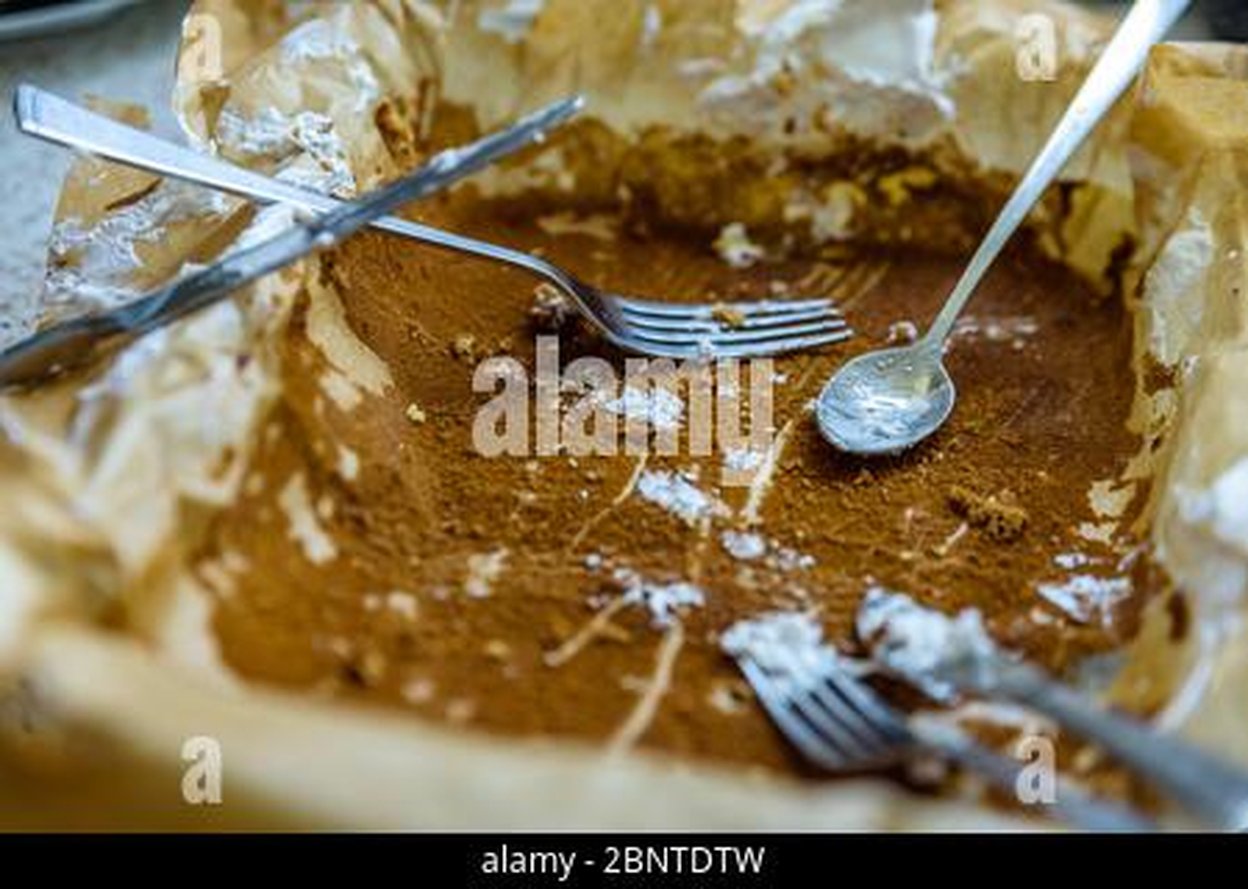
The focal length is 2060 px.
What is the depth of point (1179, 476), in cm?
41.7
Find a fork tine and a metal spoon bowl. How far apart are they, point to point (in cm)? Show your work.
Fork tine: at (729, 329), depth: about 46.9 cm
Metal spoon bowl: at (885, 401), depth: about 44.9 cm
Offset across the image: about 3.7 cm
Depth offset = 46.9 - 44.9 = 2.0 cm
Distance = sqrt(offset across the image^2 + depth offset^2) = sqrt(3.7^2 + 2.0^2) = 4.2 cm
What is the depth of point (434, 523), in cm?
41.7
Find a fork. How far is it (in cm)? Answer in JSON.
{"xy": [593, 301], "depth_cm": 45.9}
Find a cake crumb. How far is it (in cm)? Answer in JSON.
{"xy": [988, 512], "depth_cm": 42.5}
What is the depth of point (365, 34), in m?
0.489
